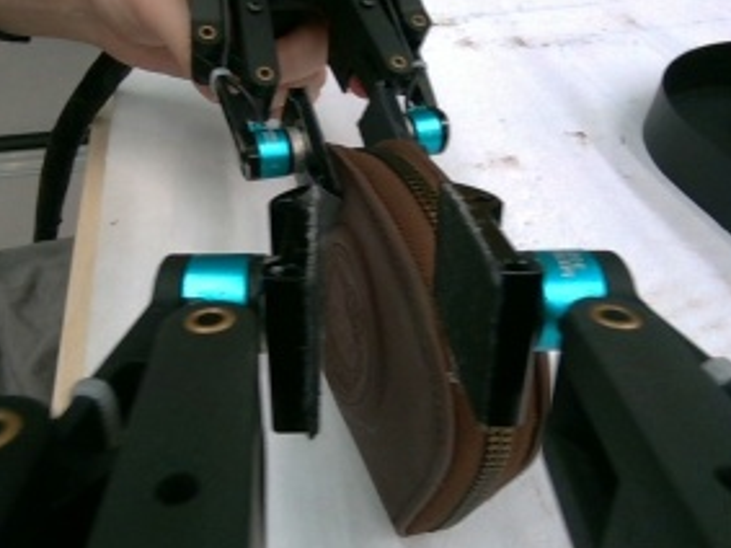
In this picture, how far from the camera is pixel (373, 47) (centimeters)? approx. 18.9 cm
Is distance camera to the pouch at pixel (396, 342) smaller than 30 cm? yes
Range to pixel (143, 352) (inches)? approx. 3.0 in
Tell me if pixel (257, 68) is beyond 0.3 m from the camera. no
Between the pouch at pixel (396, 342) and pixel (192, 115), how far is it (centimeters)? approx. 24.8 cm
